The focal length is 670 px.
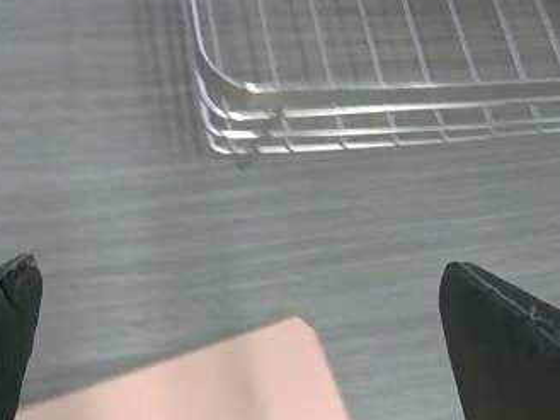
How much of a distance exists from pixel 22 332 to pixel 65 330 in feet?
0.60

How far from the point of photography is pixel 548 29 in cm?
44.0

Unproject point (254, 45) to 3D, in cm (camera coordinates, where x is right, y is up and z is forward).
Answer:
(-1.5, 9.7, 39.2)

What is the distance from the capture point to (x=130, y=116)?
14.16 inches

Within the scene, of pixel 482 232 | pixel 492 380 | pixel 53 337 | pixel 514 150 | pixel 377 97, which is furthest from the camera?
pixel 514 150

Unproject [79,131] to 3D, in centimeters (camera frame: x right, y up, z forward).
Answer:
(-10.7, 4.2, 35.1)

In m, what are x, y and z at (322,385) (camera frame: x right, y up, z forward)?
(0.020, -0.083, 0.320)

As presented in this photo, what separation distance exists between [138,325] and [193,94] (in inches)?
5.22

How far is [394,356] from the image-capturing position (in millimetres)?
338

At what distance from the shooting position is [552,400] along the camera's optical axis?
9.9cm

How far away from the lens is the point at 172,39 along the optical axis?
1.256 ft

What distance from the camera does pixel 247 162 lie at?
0.36 m

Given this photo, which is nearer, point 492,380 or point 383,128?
point 492,380

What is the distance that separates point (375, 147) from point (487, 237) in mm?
80

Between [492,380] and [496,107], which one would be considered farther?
[496,107]

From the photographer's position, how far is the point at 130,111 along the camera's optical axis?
361 millimetres

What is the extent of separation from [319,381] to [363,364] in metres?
0.03

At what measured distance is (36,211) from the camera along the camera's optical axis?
0.33 m

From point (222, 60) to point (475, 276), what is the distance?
0.912 ft

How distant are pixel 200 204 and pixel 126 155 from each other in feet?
0.15

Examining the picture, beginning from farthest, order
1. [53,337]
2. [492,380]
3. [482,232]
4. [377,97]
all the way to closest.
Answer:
[482,232], [53,337], [377,97], [492,380]

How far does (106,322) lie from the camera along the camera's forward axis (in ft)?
1.04
